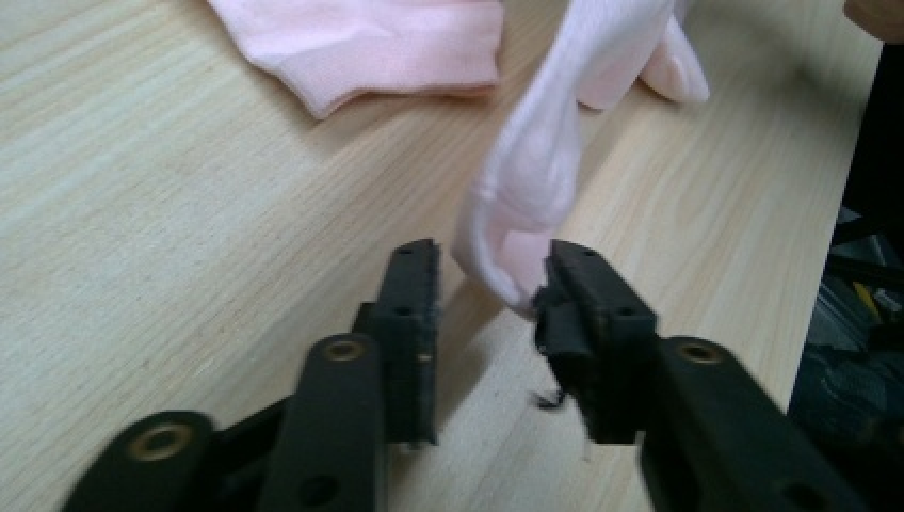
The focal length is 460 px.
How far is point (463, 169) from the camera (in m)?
0.141
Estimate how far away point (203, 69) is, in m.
0.122
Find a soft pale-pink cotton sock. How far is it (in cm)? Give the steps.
Pixel: (346, 48)
Endpoints: (250, 59), (493, 59)
Size in the image = 493 - 250 = 243 px
True size ≈ 7.1 cm
Depth = focal length * true size / size in the image = 460 * 7.1 / 243 = 13.4 cm
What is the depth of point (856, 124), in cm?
23.8
